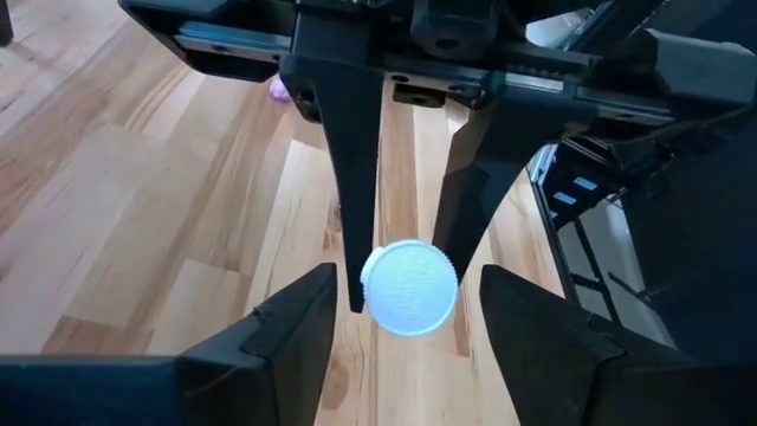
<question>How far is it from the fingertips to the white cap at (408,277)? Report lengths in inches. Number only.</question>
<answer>0.3</answer>
